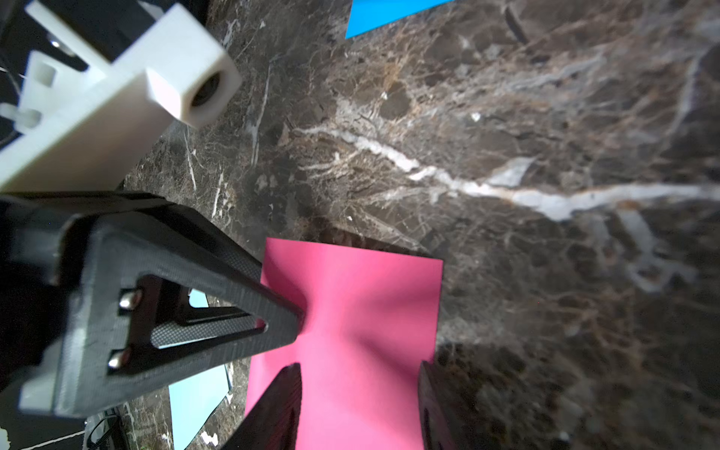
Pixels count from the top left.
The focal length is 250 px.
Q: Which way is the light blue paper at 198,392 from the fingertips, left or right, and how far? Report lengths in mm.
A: left by 138
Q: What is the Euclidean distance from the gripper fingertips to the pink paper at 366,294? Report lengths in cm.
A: 3.1
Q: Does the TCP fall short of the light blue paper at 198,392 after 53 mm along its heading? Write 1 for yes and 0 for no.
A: 1
